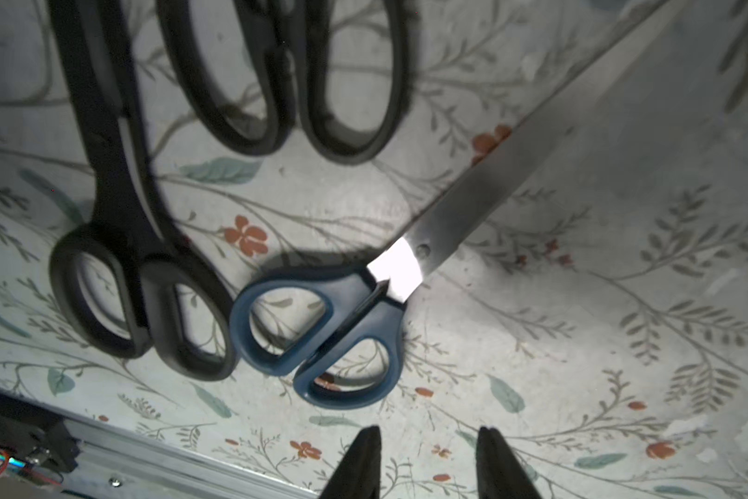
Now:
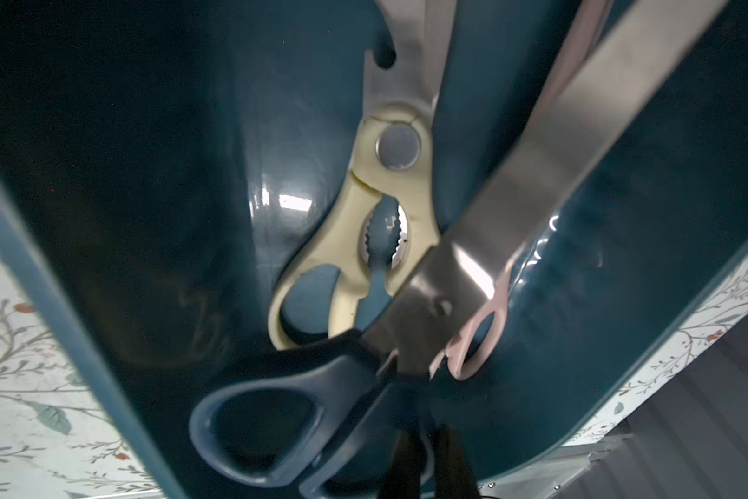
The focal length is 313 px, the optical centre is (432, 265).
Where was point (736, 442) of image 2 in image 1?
out of view
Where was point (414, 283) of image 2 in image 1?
moved
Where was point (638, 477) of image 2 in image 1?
out of view
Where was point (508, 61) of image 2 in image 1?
out of view
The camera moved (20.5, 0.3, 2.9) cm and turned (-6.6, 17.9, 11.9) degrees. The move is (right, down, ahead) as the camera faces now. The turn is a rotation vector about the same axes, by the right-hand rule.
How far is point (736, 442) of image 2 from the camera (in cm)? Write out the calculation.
Match in image 1: out of view, so can't triangulate
Depth: about 33.3 cm
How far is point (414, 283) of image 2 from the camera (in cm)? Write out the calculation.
Match in image 1: it moved, so can't triangulate
Depth: about 8.5 cm
